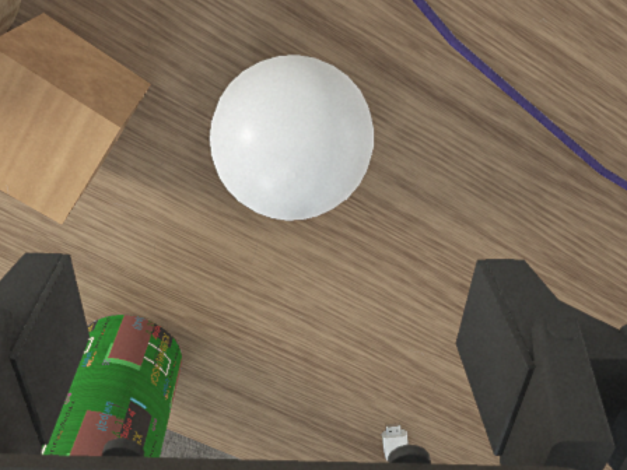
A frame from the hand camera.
Operator: How far is the block at <42, 115> from me, looking through this camera?
1. 0.35 m 2. 0.18 m 3. 0.09 m
Robot: 2
Operator: What's the z-distance of the ball at <291, 137> from the camera?
1. 0.17 m 2. 0.09 m
Robot: 1
Operator: What's the depth to pixel <242, 179>?
1. 0.04 m 2. 0.18 m 3. 0.11 m 4. 0.07 m
Robot: 2
Operator: From where this photo was taken, how far away is the plug at <393, 438>?
1. 0.32 m 2. 0.51 m 3. 0.81 m 4. 1.28 m
Robot: 1
Operator: What's the distance from my viewpoint to pixel <259, 30>?
1. 0.21 m 2. 0.06 m 3. 0.03 m 4. 0.11 m
Robot: 1
Operator: Which is further off, pixel <540, 42> or pixel <212, 309>?
1. pixel <212, 309> 2. pixel <540, 42>
Robot: 1
Operator: How far from the camera would you say pixel <207, 300> is?
1. 0.27 m 2. 0.60 m
Robot: 1
